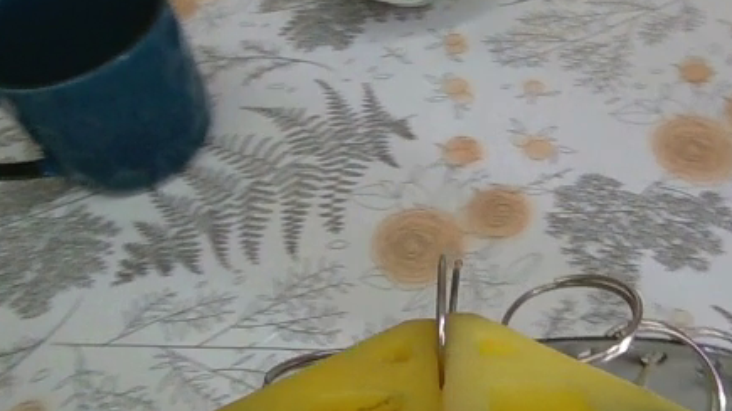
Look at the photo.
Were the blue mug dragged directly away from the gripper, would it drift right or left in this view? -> left
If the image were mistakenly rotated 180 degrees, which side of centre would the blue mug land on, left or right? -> right
